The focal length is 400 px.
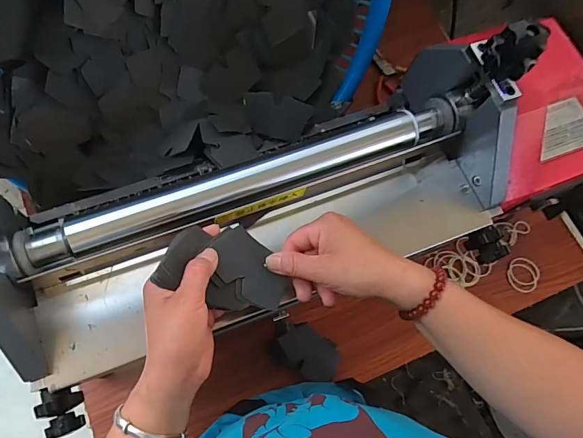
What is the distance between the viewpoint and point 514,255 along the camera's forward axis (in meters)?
0.722

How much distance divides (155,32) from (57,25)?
0.117 m

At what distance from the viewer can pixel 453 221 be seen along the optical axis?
19.45 inches

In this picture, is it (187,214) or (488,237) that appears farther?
(488,237)

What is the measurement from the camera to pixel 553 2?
872mm

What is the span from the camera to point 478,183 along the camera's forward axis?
499 mm

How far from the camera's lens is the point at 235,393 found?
598 millimetres

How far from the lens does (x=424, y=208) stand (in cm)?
48.8

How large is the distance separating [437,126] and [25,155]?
492mm

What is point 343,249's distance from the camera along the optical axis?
35.3cm

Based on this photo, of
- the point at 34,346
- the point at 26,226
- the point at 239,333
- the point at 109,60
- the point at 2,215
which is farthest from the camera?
the point at 239,333

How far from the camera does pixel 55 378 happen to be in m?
0.346

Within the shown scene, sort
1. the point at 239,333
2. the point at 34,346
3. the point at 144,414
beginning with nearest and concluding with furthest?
the point at 144,414, the point at 34,346, the point at 239,333

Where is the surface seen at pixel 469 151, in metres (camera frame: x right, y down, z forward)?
(0.195, -0.073, 0.498)

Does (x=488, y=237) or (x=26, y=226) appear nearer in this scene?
(x=26, y=226)

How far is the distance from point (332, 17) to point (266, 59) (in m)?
0.102

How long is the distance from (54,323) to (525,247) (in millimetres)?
715

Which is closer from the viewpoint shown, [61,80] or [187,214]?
[187,214]

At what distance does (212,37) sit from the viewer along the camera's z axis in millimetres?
556

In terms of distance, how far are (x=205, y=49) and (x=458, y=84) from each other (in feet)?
1.030

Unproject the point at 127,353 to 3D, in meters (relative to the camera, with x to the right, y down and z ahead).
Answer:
(-0.163, 0.132, 0.369)

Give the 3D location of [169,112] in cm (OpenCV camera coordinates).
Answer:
(-17.2, -14.6, 56.0)

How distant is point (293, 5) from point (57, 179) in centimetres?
38.4
